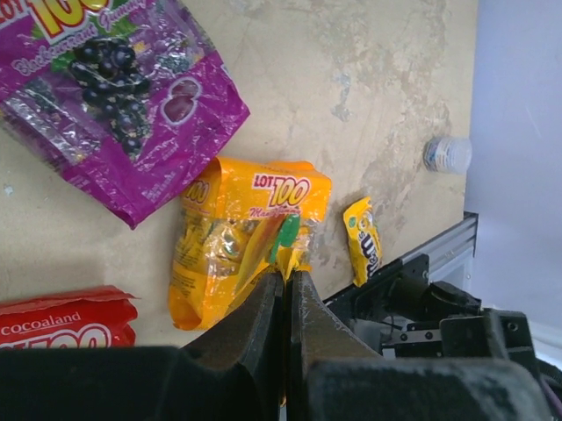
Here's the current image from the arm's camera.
Operator: Would the point at (x=489, y=258) be more than 60 inches from the camera in this shot?
[A] No
[B] Yes
Robot: A
Operator: How far from the camera would you say the point at (x=417, y=332) is?
[A] 6 inches
[B] 48 inches
[C] 24 inches
[D] 12 inches
Robot: D
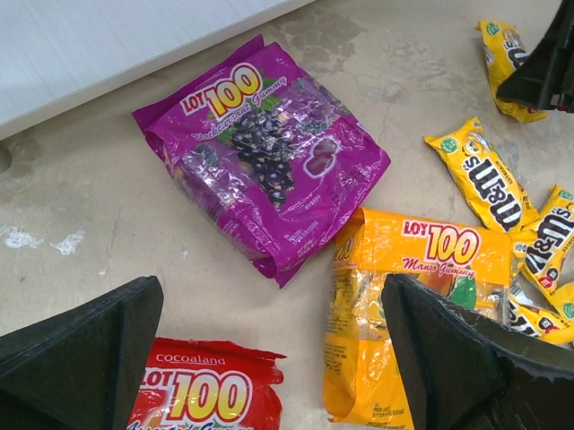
Operator: Would the point at (x=143, y=265) be more than 7.4 inches from the camera in this shot?
[A] No
[B] Yes
Robot: B
Operator: How far from the camera would you say the point at (x=216, y=25) is?
[A] 19 inches
[B] 12 inches
[C] 7 inches
[D] 5 inches
Robot: B
